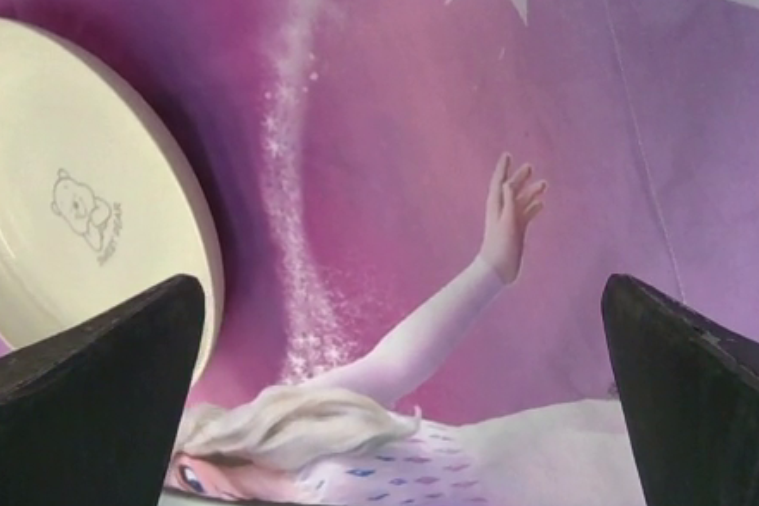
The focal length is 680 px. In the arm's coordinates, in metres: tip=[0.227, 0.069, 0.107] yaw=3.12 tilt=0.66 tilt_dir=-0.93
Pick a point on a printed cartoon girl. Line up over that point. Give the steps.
Printed cartoon girl: pixel (324, 441)
Going straight down, the gripper lands at: (522, 163)
Gap right in the image ≈ -0.089 m
Gap up in the image ≈ -0.157 m
Image right, in the arm's axes = (cos(yaw), sin(yaw)) = (cos(3.12), sin(3.12)) = (-1.000, 0.022)
Image up, in the arm's axes = (-sin(yaw), cos(yaw)) = (-0.022, -1.000)
Move = gap right · image right + gap up · image up = -0.089 · (-1.000, 0.022) + (-0.157) · (-0.022, -1.000) = (0.092, 0.155) m
New position = tip + move = (0.227, 0.069) + (0.092, 0.155) = (0.319, 0.224) m
Distance to move = √(0.092² + 0.155²) = 0.180 m
Lined up to begin with (within 0.02 m)? 0.180 ≥ 0.02, so no
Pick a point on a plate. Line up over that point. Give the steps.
Plate: pixel (61, 197)
Going straight down, the gripper lands at: (522, 163)
Gap right in the image ≈ -0.231 m
Gap up in the image ≈ -0.052 m
Image right, in the arm's axes = (cos(yaw), sin(yaw)) = (cos(3.12), sin(3.12)) = (-1.000, 0.022)
Image up, in the arm's axes = (-sin(yaw), cos(yaw)) = (-0.022, -1.000)
Move = gap right · image right + gap up · image up = -0.231 · (-1.000, 0.022) + (-0.052) · (-0.022, -1.000) = (0.232, 0.047) m
New position = tip + move = (0.227, 0.069) + (0.232, 0.047) = (0.459, 0.116) m
Distance to move = √(0.232² + 0.047²) = 0.237 m
Lined up to begin with (within 0.02 m)? 0.237 ≥ 0.02, so no
